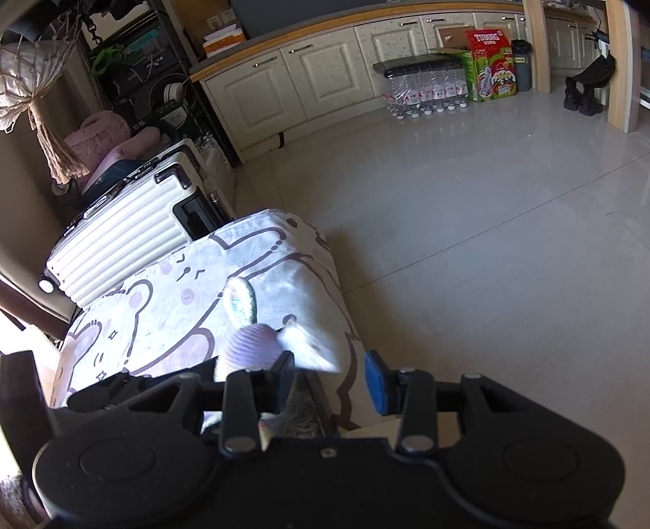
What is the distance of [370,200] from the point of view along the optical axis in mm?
820

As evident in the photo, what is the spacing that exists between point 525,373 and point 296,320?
1.235ft

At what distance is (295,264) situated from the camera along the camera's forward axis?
47.9cm

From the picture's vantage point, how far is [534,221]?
595mm

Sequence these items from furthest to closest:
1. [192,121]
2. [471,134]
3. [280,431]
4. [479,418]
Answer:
[192,121]
[471,134]
[280,431]
[479,418]

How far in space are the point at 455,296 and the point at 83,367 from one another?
804 mm

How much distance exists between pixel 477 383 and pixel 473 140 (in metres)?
1.069

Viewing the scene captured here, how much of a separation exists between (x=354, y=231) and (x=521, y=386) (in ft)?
1.715

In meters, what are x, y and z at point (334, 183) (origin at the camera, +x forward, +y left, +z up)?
(0.938, -0.008, 0.318)

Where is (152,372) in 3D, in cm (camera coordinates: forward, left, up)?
(41.1, 28.8, -14.4)

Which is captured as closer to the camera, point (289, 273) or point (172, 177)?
point (289, 273)

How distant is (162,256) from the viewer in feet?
2.026

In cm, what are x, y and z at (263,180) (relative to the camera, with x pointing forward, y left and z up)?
(111.5, 26.4, 39.7)

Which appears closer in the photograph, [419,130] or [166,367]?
[166,367]

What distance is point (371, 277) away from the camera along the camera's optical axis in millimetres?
636

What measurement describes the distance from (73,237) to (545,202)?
1164 mm

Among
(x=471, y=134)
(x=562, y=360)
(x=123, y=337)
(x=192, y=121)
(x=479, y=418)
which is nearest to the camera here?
(x=479, y=418)

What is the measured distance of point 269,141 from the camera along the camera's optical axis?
1285mm

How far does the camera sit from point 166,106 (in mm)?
922

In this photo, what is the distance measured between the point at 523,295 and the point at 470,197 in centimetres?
32.6

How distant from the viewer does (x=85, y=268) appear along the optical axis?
22.02 inches

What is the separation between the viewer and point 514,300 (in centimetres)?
49.4
